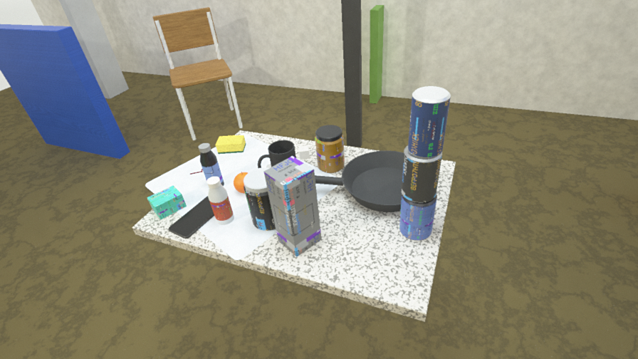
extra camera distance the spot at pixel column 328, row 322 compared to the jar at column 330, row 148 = 0.5 metres
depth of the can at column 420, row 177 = 0.7 metres
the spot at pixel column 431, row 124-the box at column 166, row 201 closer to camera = the spot at pixel column 431, row 124
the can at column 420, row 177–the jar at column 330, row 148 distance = 0.3 metres
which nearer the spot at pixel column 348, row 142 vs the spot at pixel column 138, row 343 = the spot at pixel column 138, row 343
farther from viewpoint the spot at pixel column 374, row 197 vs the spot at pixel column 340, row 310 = the spot at pixel column 340, row 310
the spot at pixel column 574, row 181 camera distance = 2.1 metres
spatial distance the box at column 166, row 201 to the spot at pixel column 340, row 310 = 0.9 metres
